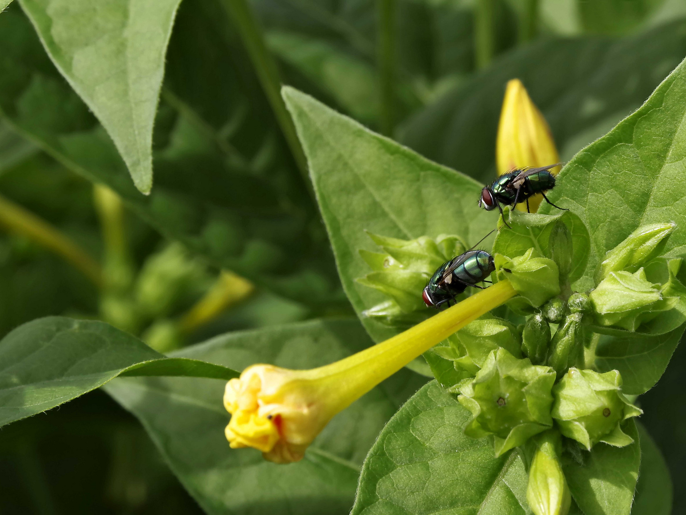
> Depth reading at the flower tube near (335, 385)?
Close to 14.0 centimetres.
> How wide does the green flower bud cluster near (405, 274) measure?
It measures about 1.3 centimetres.
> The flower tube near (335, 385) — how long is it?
close to 3.6 centimetres
